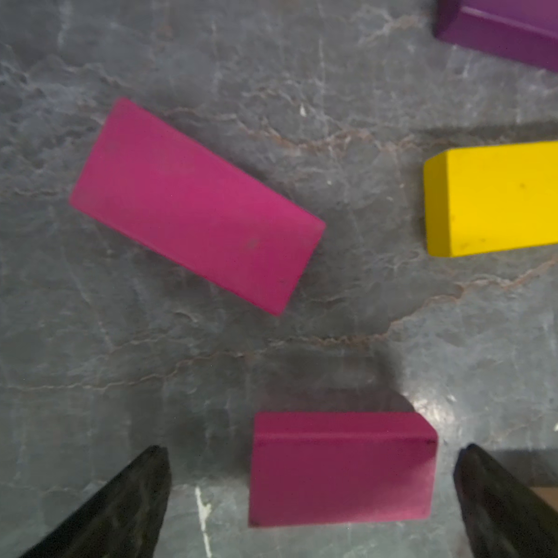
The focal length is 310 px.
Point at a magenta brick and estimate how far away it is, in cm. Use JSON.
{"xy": [342, 469], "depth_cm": 9.7}
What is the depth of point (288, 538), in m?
0.11
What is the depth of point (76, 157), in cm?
8.9
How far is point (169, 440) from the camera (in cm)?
10.2
